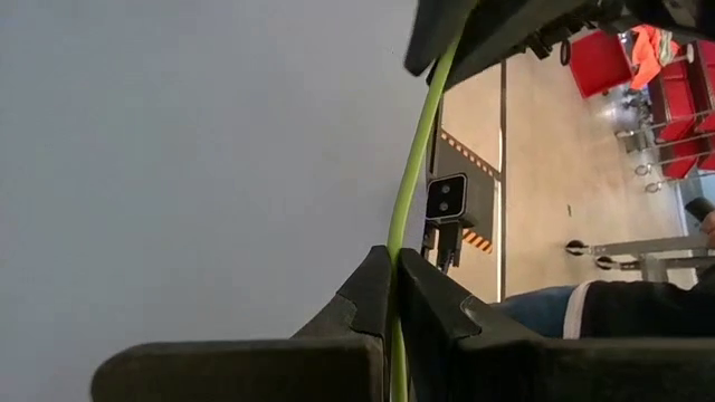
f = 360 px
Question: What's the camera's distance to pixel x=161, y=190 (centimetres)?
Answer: It's roughly 21.3 centimetres from the lens.

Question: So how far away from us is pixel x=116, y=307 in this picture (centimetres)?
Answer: Pixel x=116, y=307 sits about 18.8 centimetres away.

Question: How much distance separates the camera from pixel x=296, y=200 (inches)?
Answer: It's roughly 10.8 inches from the lens.

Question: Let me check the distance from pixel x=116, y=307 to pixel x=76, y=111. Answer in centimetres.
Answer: Approximately 10.8 centimetres.

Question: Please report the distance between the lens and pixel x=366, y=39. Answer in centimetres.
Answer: 36.3 centimetres or so.

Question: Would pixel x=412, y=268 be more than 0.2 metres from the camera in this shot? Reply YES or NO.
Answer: NO

